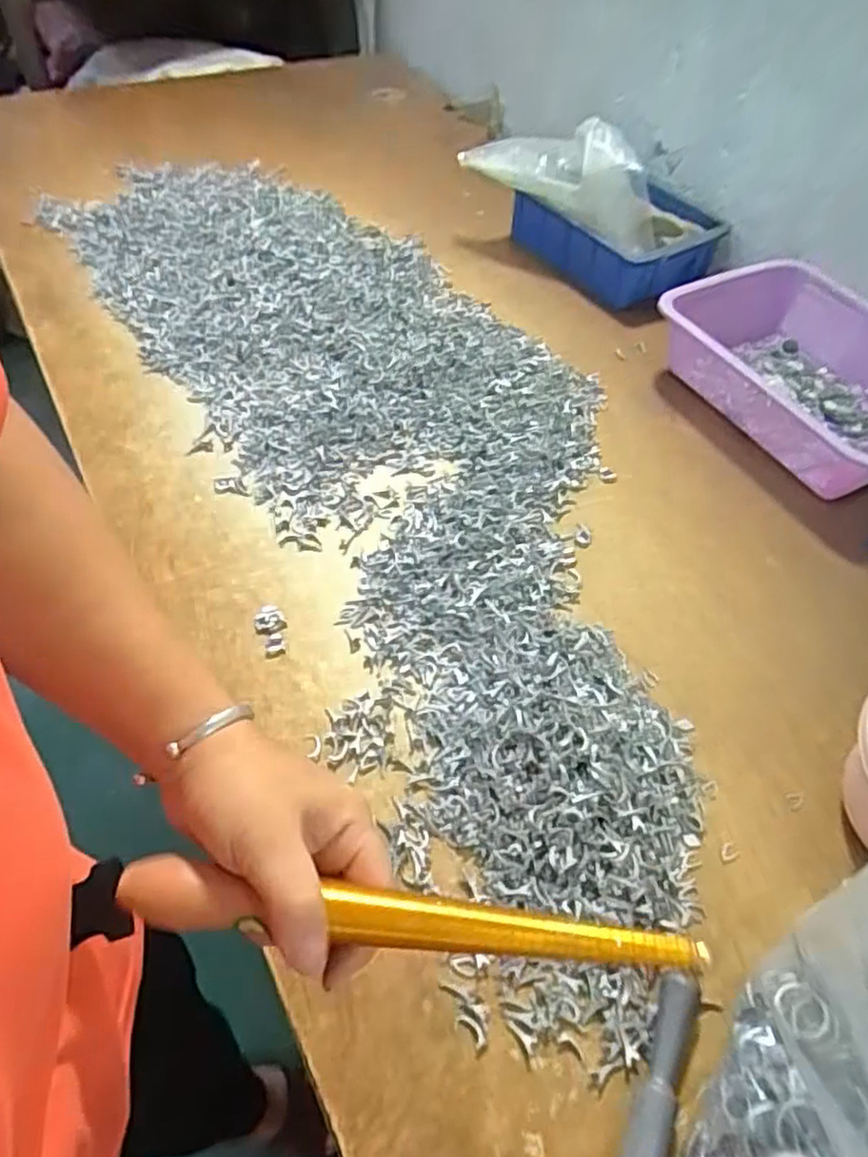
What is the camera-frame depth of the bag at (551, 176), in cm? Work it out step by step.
Edges: (462, 151), (649, 254)
Real size across the line of sight ≈ 26.3 cm
Apparent size = √((649 - 462)² + (254 - 151)²) = 213 px
Focal length ≈ 700 px
Depth = focal length × real size / apparent size = 700 × 26.3 / 213 = 86.4 cm
